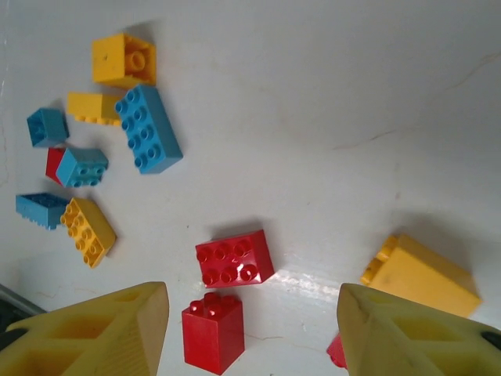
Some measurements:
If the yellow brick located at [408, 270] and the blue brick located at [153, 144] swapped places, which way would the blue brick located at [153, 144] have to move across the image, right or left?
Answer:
right
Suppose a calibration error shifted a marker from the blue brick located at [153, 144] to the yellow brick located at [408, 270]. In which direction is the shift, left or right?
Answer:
right
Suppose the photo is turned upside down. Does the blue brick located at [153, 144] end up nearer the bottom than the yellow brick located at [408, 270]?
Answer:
yes
